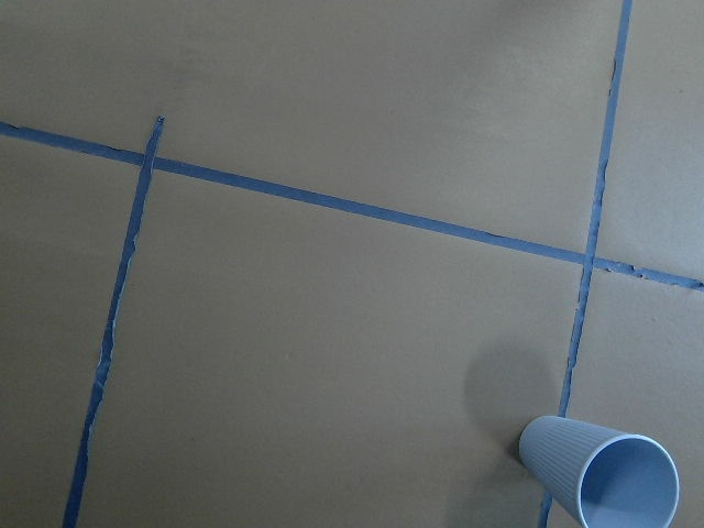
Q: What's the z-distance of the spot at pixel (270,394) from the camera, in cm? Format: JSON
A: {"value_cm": 42.2}
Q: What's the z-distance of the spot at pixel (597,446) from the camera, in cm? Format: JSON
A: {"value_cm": 36.4}
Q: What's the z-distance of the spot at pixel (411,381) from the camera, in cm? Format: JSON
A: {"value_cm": 44.6}
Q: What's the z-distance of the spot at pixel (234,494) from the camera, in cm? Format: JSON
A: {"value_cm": 41.5}
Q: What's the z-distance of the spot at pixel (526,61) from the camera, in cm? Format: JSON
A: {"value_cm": 47.4}
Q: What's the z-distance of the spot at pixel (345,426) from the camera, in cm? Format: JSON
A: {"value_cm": 43.4}
